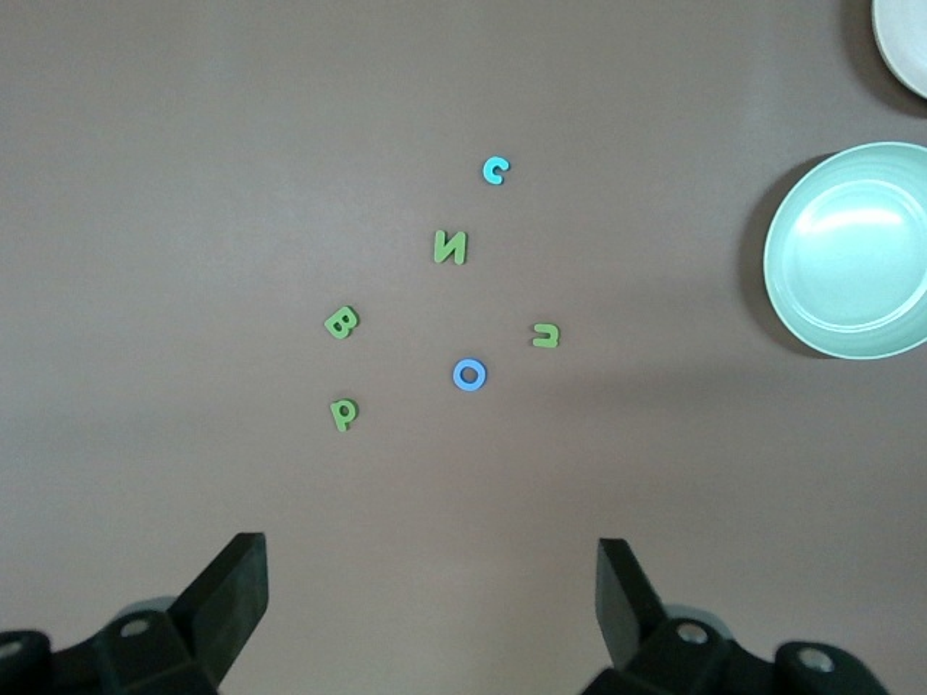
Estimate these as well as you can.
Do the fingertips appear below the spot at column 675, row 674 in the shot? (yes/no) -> No.
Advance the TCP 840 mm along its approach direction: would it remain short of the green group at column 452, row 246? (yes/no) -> no
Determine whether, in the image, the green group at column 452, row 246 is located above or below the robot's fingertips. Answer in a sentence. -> In the image, the green group at column 452, row 246 is above the robot's fingertips.
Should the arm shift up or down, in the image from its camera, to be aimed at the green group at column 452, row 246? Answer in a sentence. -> Judging by the wrist camera, the tool tip reaches alignment with the green group at column 452, row 246 by moving up.
